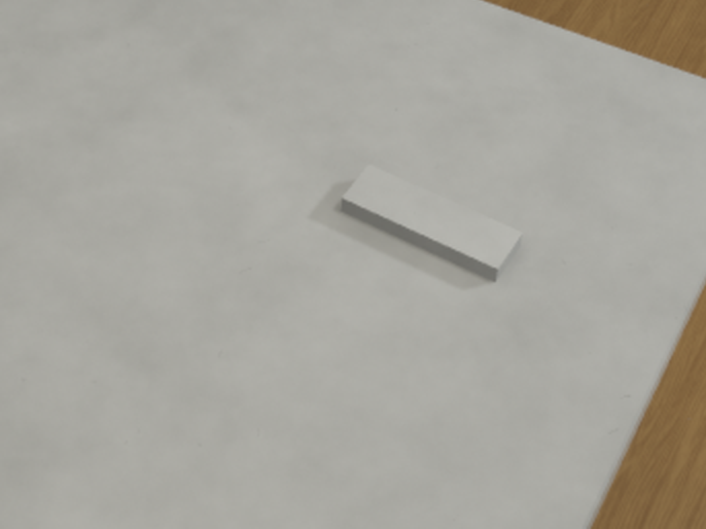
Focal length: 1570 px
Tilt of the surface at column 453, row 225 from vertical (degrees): 90
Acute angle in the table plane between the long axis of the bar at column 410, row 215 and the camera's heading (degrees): 64
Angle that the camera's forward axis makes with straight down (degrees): 41
